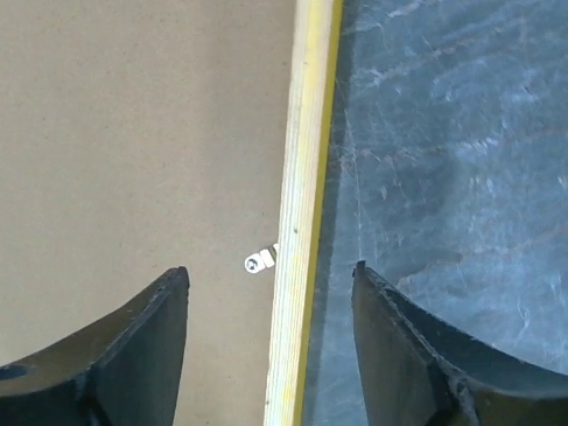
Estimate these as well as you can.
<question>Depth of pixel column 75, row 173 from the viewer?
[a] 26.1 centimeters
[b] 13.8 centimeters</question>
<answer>[a] 26.1 centimeters</answer>
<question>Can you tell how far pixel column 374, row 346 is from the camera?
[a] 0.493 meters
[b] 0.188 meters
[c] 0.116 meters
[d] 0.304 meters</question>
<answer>[c] 0.116 meters</answer>
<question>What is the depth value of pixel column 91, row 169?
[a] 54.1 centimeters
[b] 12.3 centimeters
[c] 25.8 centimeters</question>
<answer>[c] 25.8 centimeters</answer>
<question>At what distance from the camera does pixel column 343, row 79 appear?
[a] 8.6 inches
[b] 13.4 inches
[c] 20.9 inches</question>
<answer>[a] 8.6 inches</answer>
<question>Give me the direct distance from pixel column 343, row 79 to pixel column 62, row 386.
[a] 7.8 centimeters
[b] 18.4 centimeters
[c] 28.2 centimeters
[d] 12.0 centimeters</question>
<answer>[b] 18.4 centimeters</answer>
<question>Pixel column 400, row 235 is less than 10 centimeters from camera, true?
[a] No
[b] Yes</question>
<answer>[a] No</answer>
